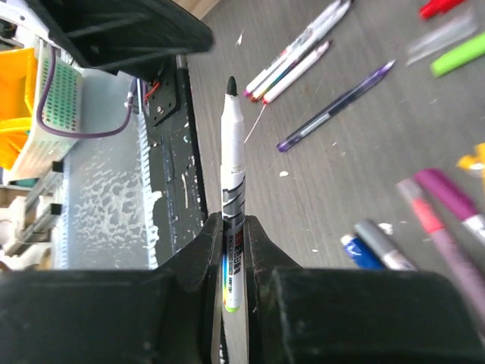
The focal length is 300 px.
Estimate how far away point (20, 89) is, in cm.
71.6
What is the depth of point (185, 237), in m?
0.38
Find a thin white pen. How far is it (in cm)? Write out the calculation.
Location: (305, 64)
Opposite edges: (263, 102), (331, 41)
Apparent size = √((331 - 263)² + (102 - 41)²) = 91 px
Physical size ≈ 8.6 cm
Depth = focal length × physical size / apparent size = 300 × 8.6 / 91 = 28.4 cm
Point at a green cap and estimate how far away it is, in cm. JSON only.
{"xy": [468, 51], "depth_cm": 19.3}
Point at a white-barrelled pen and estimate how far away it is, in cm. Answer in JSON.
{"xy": [233, 168], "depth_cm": 11.1}
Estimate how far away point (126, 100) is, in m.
0.56
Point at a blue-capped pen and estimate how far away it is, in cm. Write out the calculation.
Location: (356, 248)
Opposite edges: (354, 261), (369, 248)
Apparent size = √((369 - 354)² + (261 - 248)²) = 20 px
Physical size ≈ 1.5 cm
Depth = focal length × physical size / apparent size = 300 × 1.5 / 20 = 22.5 cm
